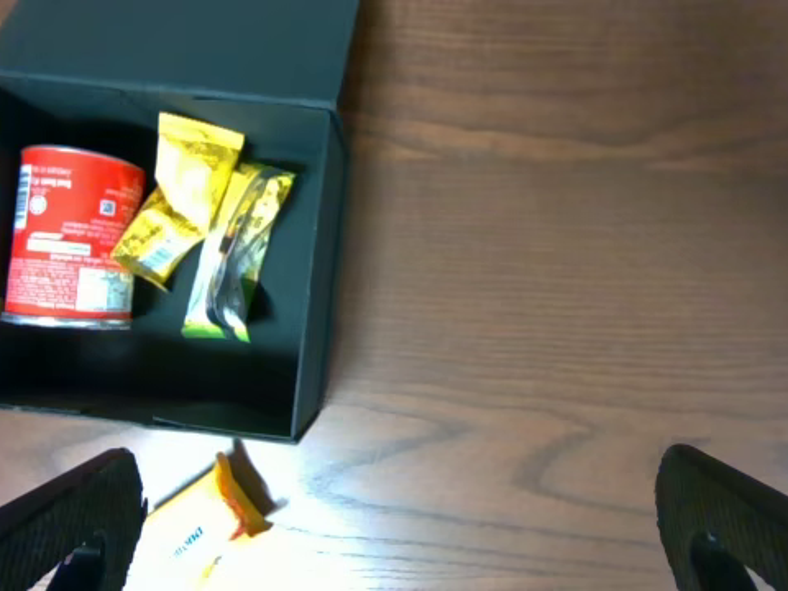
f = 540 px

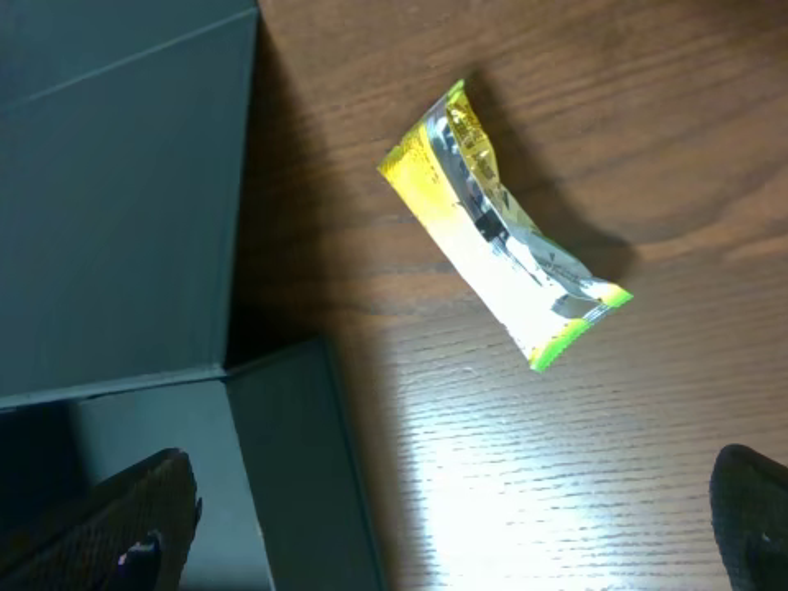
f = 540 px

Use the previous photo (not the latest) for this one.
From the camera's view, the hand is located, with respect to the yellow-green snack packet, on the right.
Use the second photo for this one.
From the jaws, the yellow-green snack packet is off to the right as seen in the photo.
